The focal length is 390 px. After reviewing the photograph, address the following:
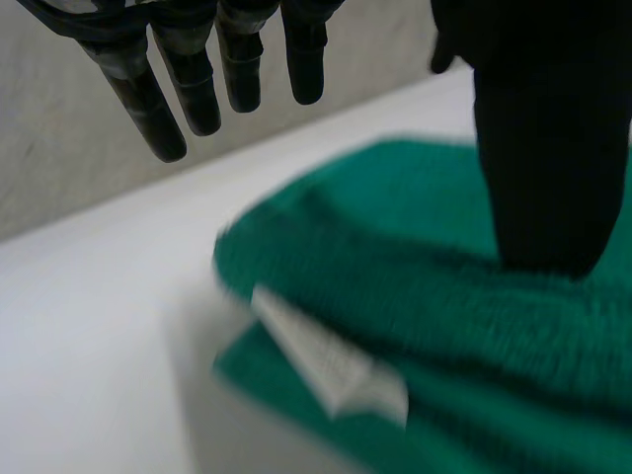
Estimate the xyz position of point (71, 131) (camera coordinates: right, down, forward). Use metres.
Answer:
(-0.335, -0.148, 0.524)

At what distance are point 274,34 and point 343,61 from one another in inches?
5.40

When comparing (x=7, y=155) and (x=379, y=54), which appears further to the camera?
(x=379, y=54)

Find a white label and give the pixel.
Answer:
[331,366]

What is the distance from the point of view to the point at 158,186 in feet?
1.954

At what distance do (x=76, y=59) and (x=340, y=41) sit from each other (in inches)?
16.14

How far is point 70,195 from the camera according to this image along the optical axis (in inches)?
21.38

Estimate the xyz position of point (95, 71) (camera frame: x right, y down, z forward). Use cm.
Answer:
(-29.9, -22.8, 51.9)

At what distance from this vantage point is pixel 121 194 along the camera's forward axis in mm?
575

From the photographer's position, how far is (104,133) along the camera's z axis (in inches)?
21.39

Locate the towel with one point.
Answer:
[425, 268]

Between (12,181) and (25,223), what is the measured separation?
0.059 metres

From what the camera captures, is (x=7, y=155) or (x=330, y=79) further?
(x=330, y=79)

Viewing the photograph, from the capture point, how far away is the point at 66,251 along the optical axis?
49.6 centimetres

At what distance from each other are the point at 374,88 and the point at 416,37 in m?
0.135

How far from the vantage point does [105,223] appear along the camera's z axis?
1.785 ft

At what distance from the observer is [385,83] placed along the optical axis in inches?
29.15

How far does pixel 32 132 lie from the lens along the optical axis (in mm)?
504
